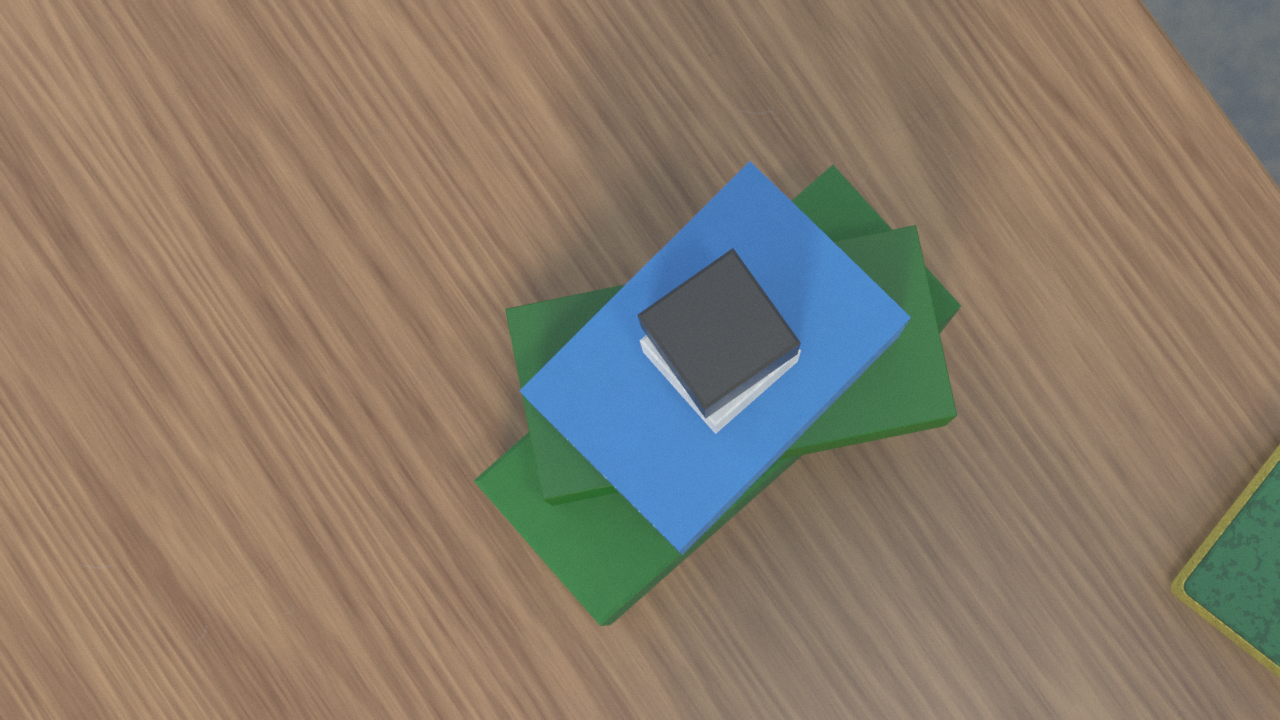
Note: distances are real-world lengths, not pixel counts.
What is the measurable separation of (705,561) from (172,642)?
0.183m

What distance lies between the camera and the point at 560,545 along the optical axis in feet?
2.488

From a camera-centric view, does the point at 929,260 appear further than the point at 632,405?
Yes

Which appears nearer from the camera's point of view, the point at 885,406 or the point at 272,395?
the point at 885,406

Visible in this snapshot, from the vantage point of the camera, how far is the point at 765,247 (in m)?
0.675

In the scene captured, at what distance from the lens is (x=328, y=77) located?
0.853 m

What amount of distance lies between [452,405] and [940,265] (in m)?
0.173

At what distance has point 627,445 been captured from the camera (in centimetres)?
67.1

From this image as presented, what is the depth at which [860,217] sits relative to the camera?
0.766 m

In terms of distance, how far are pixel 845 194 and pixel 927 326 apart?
6.5 cm

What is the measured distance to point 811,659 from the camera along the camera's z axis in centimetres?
82.7

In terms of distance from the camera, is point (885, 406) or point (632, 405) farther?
point (885, 406)

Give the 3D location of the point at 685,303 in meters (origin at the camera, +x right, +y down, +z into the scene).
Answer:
(0.011, -0.014, 0.615)

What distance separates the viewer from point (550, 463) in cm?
72.0

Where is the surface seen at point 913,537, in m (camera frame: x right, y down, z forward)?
(0.092, 0.060, 0.830)

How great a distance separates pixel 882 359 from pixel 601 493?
0.096 m

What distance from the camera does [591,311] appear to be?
72.4 centimetres

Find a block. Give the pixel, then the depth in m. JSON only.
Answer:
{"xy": [655, 417], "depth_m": 0.671}
